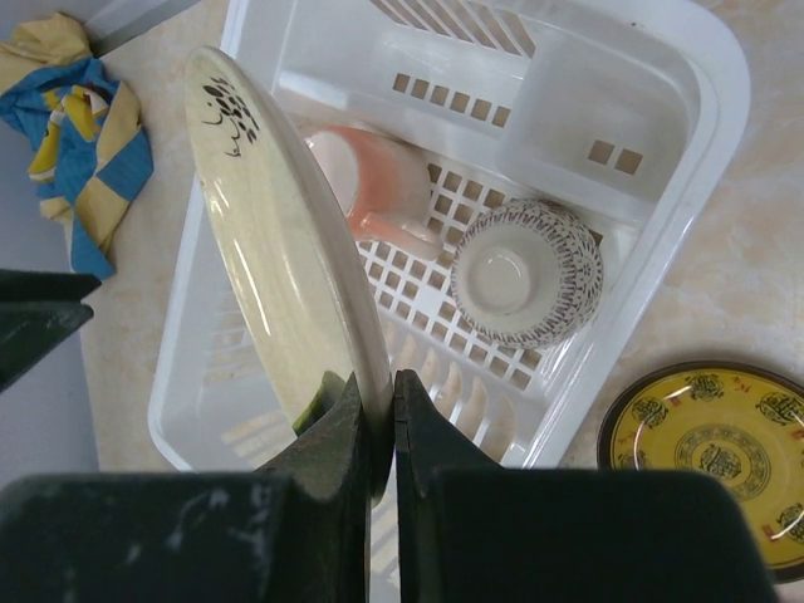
Q1. Which half of the photo could you skip when looking for the part of the brown-yellow plate @ (721,420), left or right?
A1. left

Q2. Would panning the wrist camera slightly right bring the brown-yellow plate @ (721,420) nearer the image centre?
A2. yes

